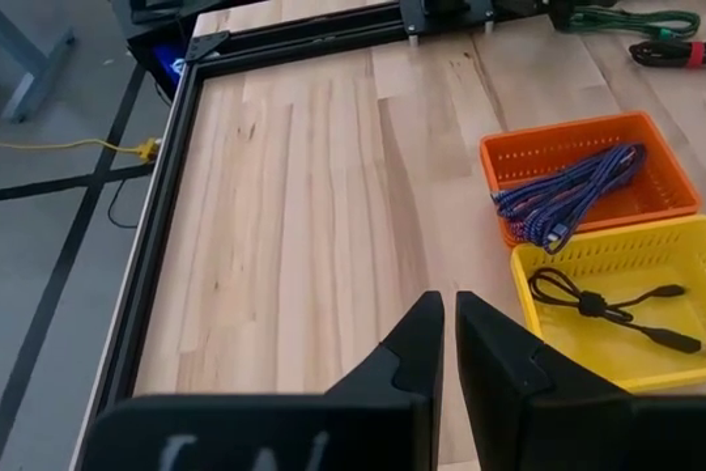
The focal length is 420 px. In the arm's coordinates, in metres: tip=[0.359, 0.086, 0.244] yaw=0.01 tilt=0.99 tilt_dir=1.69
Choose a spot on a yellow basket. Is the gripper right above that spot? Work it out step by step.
Yellow basket: at (622, 261)
Spot straight below the gripper: (485, 463)
Offset right in the picture ≈ 0.127 m
Offset up in the picture ≈ 0.141 m
Picture right, in the arm's axes = (cos(yaw), sin(yaw)) = (cos(0.01), sin(0.01)) = (1.000, 0.010)
Picture up, in the arm's axes = (-sin(yaw), cos(yaw)) = (-0.010, 1.000)
Move = offset right · picture right + offset up · picture up = 0.127 · (1.000, 0.010) + 0.141 · (-0.010, 1.000) = (0.126, 0.142) m
New position = tip + move = (0.359, 0.086) + (0.126, 0.142) = (0.485, 0.228) m
Length of the move = √(0.126² + 0.142²) = 0.190 m
Lined up (within 0.02 m)? 0.190 ≥ 0.02, so no
